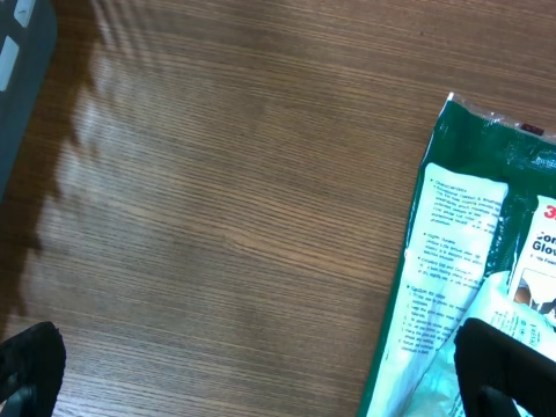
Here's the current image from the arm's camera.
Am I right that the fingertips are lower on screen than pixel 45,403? no
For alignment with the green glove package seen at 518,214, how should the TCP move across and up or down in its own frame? 6.4 inches right, 1.3 inches down
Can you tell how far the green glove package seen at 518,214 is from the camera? 9.2 inches
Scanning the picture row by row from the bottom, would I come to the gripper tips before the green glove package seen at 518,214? yes
